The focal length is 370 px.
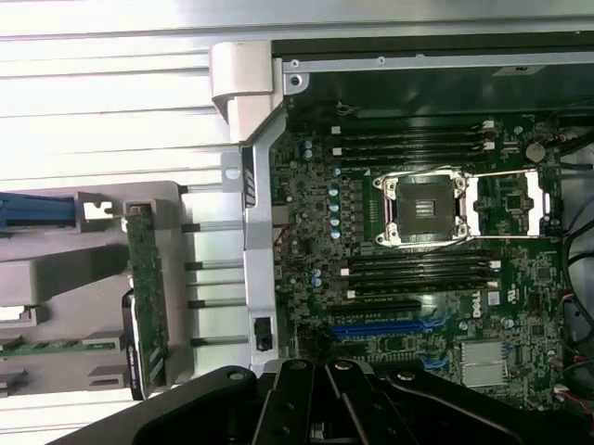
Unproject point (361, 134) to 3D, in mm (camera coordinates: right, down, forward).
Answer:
(63, -89, 354)

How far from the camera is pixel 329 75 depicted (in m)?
0.217

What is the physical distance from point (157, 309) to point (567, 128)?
448 mm

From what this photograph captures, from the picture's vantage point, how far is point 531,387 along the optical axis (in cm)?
37.2

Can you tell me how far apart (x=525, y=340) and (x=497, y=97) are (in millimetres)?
244

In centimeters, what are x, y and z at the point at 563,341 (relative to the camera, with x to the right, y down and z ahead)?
(26.9, 11.6, 36.3)

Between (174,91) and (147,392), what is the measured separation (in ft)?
0.938

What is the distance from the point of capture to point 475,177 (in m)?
0.355

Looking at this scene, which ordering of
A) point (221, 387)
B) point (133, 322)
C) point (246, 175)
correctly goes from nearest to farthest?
point (221, 387) < point (246, 175) < point (133, 322)

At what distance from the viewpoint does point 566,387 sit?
37.2 cm

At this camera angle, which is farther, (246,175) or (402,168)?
(402,168)

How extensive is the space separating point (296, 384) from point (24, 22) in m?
0.458

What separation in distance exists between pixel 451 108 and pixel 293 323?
254mm

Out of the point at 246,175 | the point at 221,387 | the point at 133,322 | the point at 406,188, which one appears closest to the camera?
the point at 221,387

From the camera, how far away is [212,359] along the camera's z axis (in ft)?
1.248

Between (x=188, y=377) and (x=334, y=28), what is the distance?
0.388 meters

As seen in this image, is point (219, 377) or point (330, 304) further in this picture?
point (330, 304)

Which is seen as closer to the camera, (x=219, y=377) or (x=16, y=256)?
(x=219, y=377)

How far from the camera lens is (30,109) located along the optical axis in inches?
14.51

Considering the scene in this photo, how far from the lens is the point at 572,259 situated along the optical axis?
373 millimetres

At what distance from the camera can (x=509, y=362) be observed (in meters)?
0.370

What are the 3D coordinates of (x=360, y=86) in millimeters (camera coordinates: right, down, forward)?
(45, -97, 253)

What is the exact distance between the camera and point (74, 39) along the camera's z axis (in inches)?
14.46
